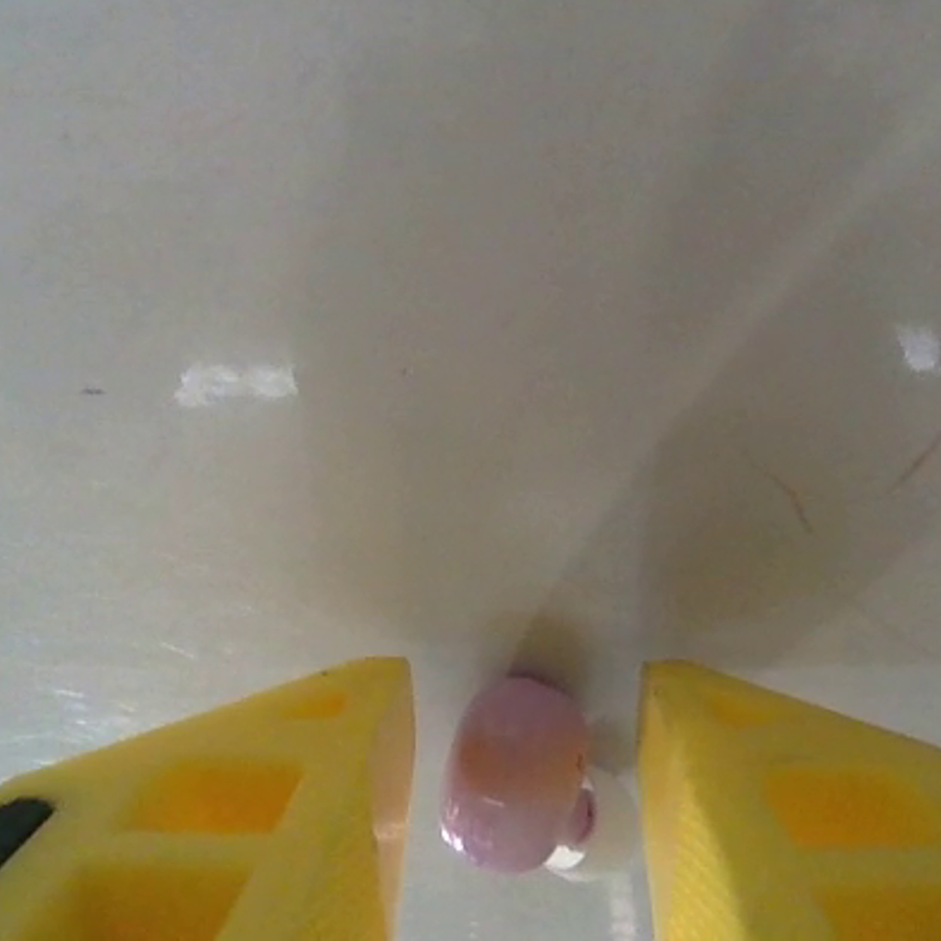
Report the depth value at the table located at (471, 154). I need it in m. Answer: Depth: 0.073m.
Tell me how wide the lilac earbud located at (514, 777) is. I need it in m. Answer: Roughly 0.014m.
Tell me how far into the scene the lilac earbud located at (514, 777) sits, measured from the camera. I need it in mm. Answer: The depth is 91mm.
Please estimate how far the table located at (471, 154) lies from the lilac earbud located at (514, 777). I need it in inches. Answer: Around 2.3in, point to point.
